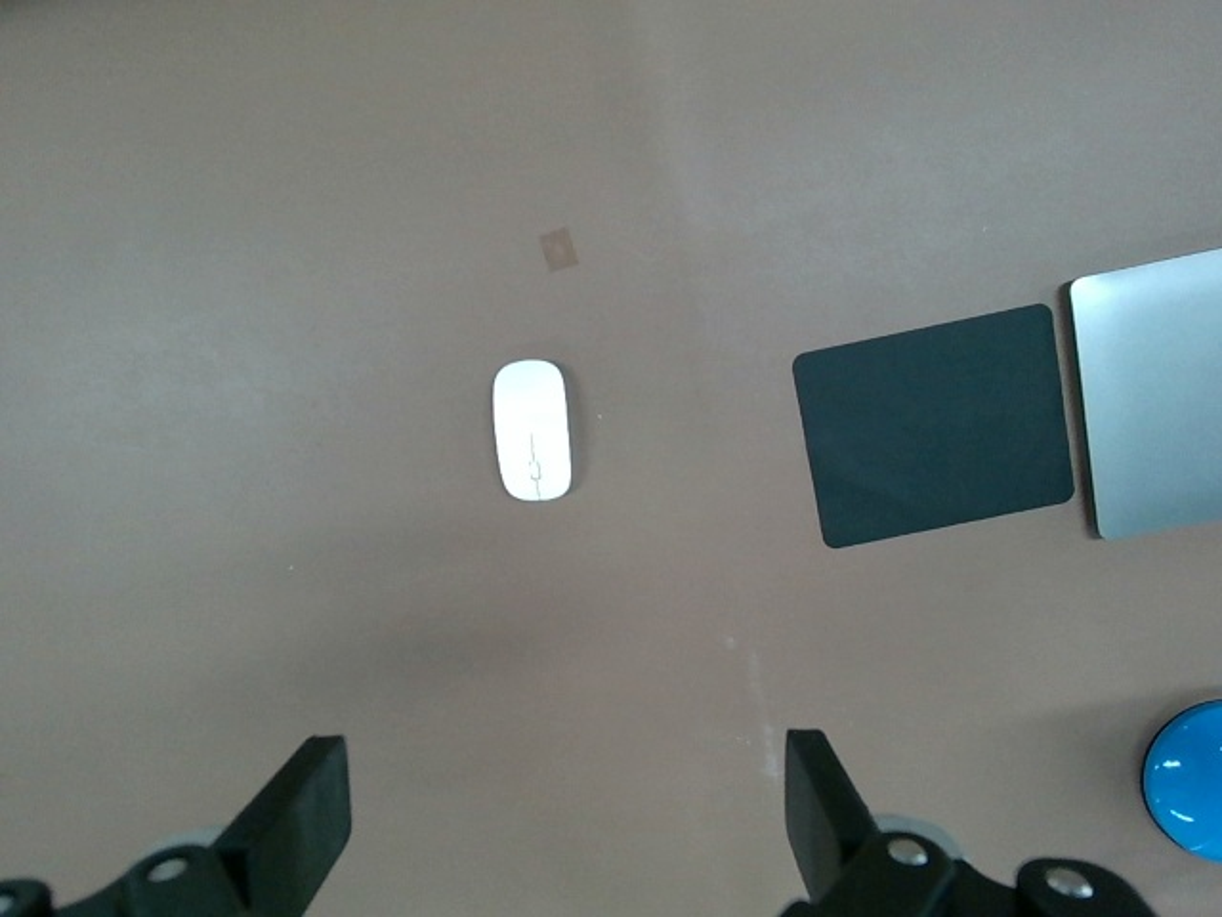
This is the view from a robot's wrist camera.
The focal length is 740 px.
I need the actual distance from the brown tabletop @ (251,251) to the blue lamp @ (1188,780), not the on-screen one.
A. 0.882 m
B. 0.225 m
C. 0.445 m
A. 0.882 m
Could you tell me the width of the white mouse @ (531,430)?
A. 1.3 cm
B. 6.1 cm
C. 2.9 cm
B. 6.1 cm
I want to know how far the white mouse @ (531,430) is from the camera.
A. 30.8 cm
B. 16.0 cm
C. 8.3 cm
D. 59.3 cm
D. 59.3 cm
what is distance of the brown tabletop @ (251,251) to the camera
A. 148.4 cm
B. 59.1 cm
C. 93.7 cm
B. 59.1 cm
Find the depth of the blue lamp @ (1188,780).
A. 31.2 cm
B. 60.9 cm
B. 60.9 cm
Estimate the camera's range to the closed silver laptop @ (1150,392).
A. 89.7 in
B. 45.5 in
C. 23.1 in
C. 23.1 in
